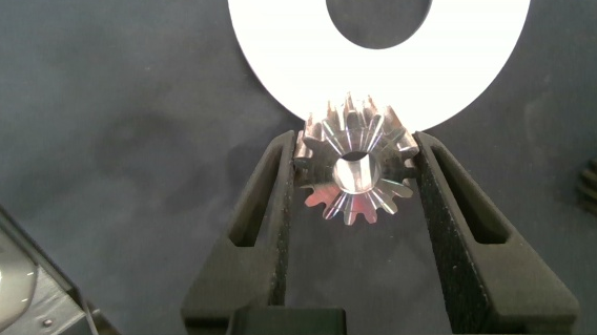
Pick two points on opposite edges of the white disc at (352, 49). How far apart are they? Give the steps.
True size: about 12.7 cm
Endpoints: (242, 49), (512, 49)
Apparent size = 512 - 242 = 270 px
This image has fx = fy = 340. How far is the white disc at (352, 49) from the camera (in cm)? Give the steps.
Depth = focal length * true size / apparent size = 340 * 12.7 / 270 = 16.0 cm
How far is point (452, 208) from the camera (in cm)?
8.6
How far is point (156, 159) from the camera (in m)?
0.186
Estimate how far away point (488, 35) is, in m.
0.157
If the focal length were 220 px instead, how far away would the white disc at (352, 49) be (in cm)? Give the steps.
Depth = focal length * true size / apparent size = 220 * 12.7 / 270 = 10.3 cm
